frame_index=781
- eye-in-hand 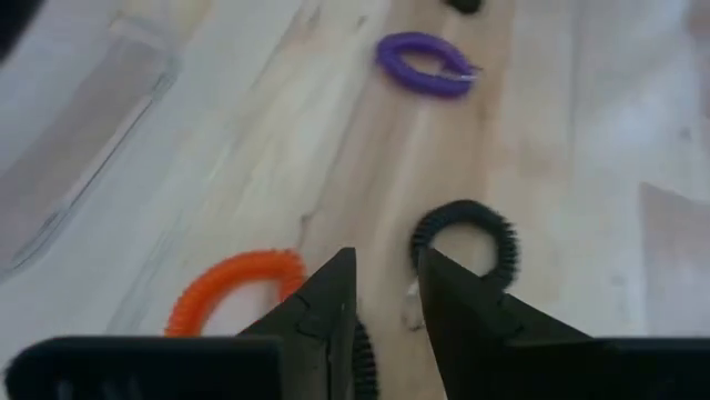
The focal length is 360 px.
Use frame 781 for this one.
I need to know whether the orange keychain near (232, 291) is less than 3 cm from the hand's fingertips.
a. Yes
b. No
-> b. No
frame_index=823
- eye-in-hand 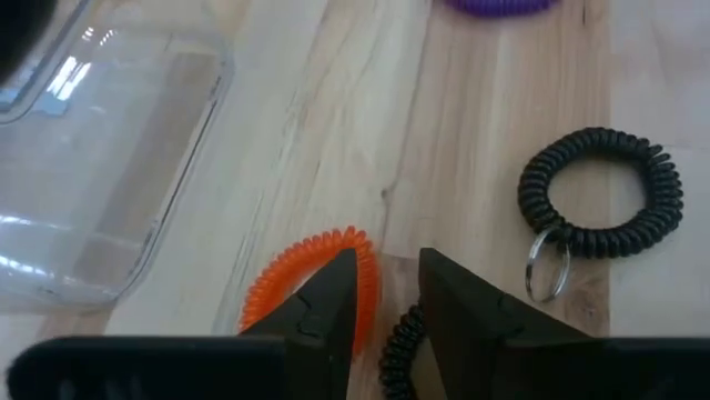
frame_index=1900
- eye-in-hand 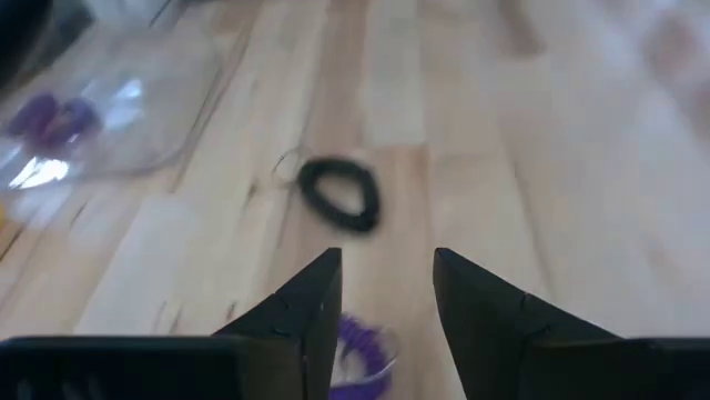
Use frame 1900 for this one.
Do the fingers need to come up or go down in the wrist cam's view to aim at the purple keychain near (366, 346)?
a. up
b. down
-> b. down
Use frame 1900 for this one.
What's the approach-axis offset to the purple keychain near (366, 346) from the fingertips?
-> 2.0 cm
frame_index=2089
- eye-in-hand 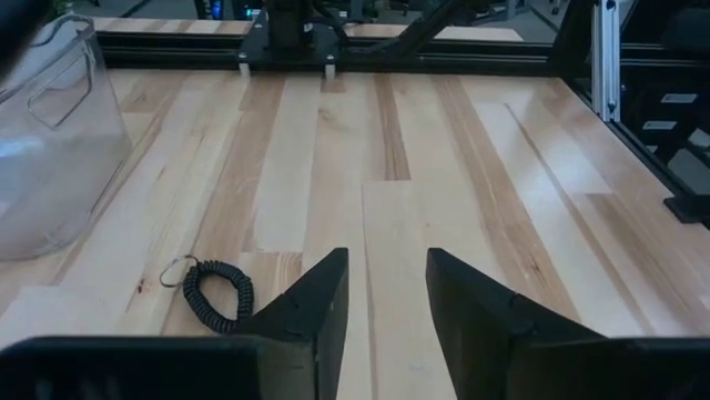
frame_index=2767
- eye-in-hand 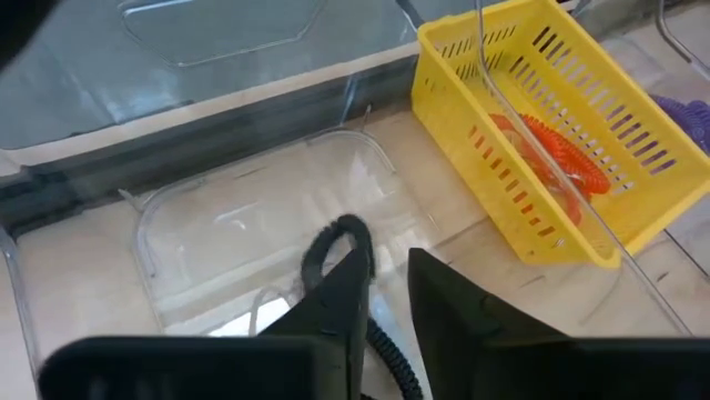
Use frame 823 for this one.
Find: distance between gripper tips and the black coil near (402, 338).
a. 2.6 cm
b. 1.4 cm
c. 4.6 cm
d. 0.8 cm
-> a. 2.6 cm
